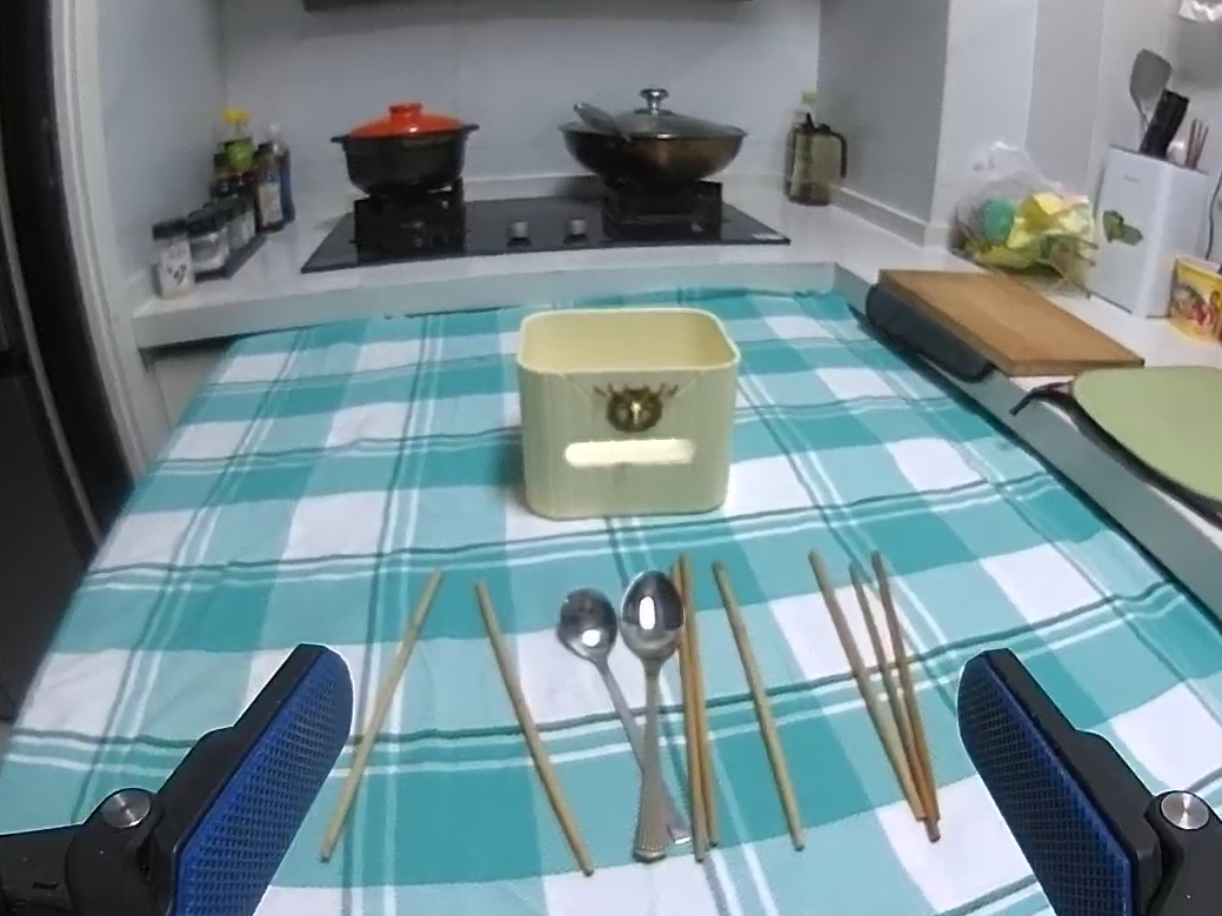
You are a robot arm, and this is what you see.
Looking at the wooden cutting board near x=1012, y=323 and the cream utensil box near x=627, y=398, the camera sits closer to the cream utensil box.
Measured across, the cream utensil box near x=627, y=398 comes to 15.2 cm.
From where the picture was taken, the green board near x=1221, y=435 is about 54.7 cm away.
